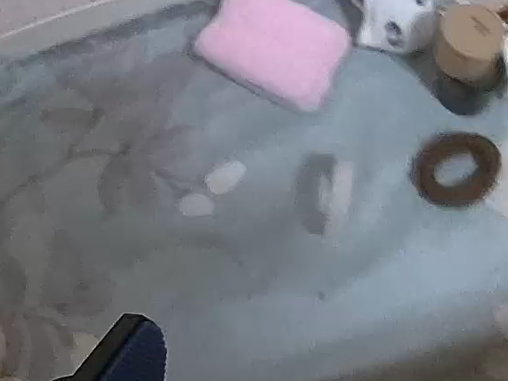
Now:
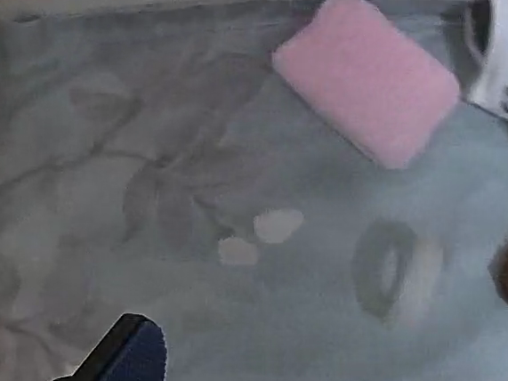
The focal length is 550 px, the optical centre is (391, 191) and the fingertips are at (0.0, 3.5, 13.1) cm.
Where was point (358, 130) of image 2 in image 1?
[274, 88]
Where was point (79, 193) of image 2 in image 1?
[62, 193]
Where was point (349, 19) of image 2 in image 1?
[249, 2]
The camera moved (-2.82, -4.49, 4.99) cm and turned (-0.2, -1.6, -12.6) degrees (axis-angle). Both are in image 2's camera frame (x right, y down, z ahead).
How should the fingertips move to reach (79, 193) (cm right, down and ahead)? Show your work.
In image 1: (62, 193)
Lens distortion: too large to triangulate
Depth ≈ 24.6 cm
Right of the camera ≈ -15.8 cm
Down from the camera ≈ 0.1 cm
Offset = (right, down, depth) − fingertips = (-15.8, 0.1, 24.6) − (0.0, 3.5, 13.1) = (-15.8, -3.4, 11.5) cm
Between the fingers? no
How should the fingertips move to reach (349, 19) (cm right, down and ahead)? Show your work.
In image 1: (249, 2)
Lens distortion: too large to triangulate
Depth ≈ 25.3 cm
Right of the camera ≈ -2.0 cm
Down from the camera ≈ -8.2 cm
Offset = (right, down, depth) − fingertips = (-2.0, -8.2, 25.3) − (0.0, 3.5, 13.1) = (-2.0, -11.7, 12.2) cm
Between the fingers? no
